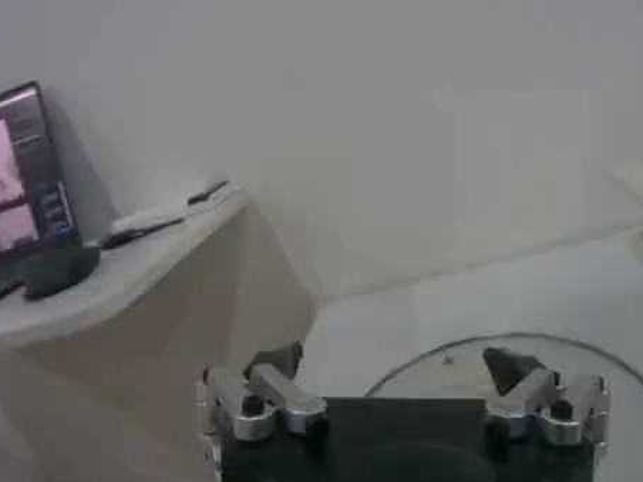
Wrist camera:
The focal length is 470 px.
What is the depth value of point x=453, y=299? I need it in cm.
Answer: From the viewpoint of this photo, point x=453, y=299 is 62.3 cm away.
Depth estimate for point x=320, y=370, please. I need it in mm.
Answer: From where the picture was taken, point x=320, y=370 is about 596 mm away.
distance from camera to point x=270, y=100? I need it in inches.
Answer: The depth of point x=270, y=100 is 26.4 in.
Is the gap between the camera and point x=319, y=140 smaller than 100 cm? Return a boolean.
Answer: True
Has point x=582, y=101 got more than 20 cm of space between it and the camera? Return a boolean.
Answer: True
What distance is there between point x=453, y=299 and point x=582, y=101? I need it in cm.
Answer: Measured point to point, point x=453, y=299 and point x=582, y=101 are 30.8 cm apart.
